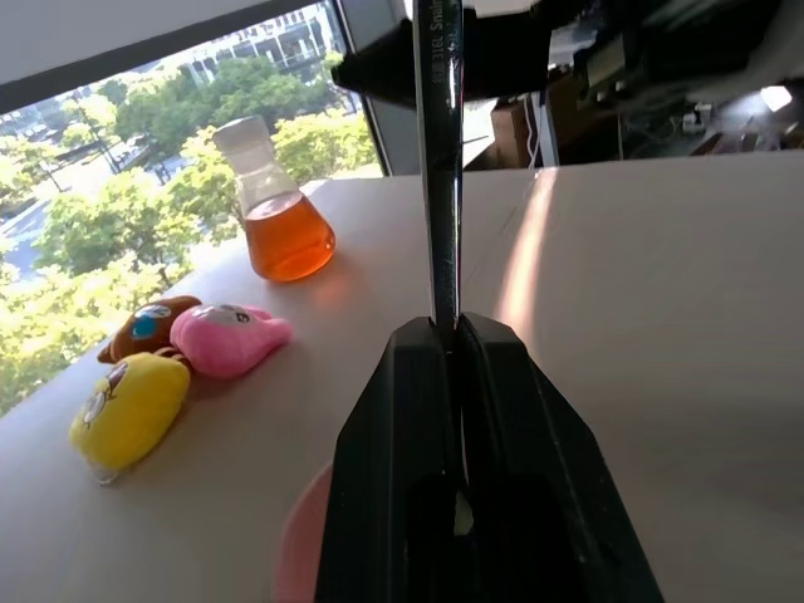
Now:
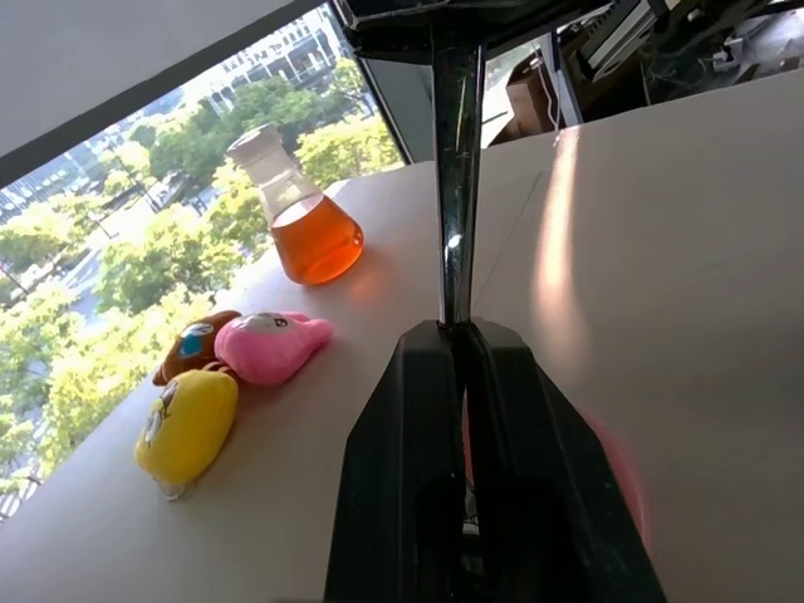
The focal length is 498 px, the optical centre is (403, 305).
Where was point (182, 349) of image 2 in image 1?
[135, 330]
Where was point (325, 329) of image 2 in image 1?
[285, 330]
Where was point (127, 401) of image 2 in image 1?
[65, 374]
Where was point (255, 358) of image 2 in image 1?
[212, 350]
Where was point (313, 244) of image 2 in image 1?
[284, 241]
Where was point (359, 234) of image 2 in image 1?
[332, 238]
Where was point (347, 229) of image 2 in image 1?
[320, 231]
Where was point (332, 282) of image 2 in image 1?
[298, 282]
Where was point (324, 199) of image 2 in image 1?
[302, 198]
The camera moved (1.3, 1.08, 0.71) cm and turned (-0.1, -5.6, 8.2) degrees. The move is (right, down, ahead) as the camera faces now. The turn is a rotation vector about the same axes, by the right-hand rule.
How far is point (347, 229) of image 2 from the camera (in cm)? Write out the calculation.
Same point in image 1: (320, 231)
Lens distortion: small
Corrected for the turn = (320, 231) rotated by (0.1, 5.6, -8.2) degrees = (360, 240)
Parallax in x = 360 − 347 = 13 px
Pixels from centre = 360 − 403 = -43 px
Depth = (focal length × move right − pixels from centre × move ahead) ÷ parallax = (498 × 1.3 − (-43) × 0.71) ÷ 13 = (647.4 − (-30.53)) ÷ 13 = 677.93 ÷ 13 = 52.1 cm
